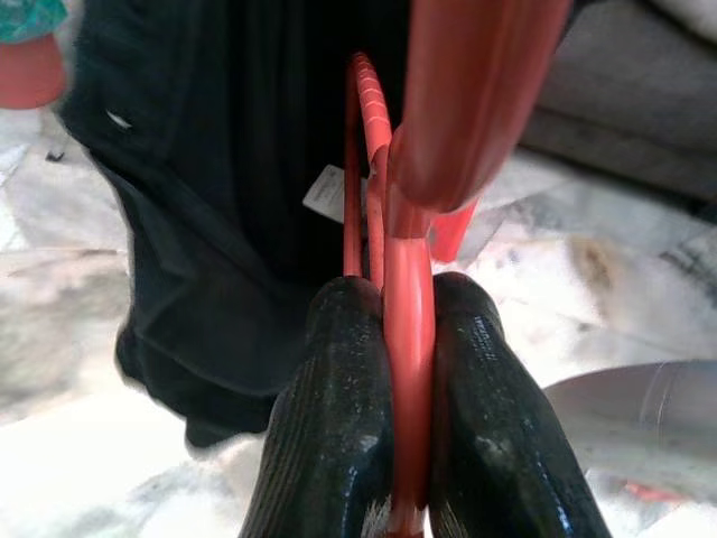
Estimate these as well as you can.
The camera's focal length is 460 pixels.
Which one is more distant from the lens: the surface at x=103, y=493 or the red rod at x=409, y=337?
surface at x=103, y=493
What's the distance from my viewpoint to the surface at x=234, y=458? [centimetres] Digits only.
71
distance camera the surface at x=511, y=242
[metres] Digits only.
1.07
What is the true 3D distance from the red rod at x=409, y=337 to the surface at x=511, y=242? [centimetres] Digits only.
106
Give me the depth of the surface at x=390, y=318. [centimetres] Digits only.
7
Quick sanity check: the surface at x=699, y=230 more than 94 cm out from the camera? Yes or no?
Yes
